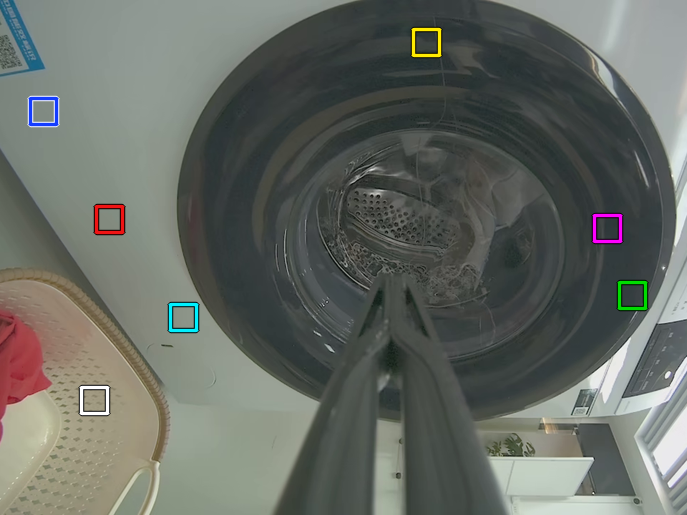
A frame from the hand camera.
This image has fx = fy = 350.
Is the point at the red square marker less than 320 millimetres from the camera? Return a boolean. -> false
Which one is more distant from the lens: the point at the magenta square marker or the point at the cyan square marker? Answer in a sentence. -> My answer is the point at the cyan square marker.
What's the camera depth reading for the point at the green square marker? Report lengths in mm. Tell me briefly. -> About 299 millimetres from the camera.
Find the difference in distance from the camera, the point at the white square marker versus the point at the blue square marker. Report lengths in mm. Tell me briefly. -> Approximately 78 millimetres.
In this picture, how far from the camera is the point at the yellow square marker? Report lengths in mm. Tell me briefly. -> Somewhere near 259 millimetres.
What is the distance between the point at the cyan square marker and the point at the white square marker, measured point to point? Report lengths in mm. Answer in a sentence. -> My estimate is 139 millimetres.
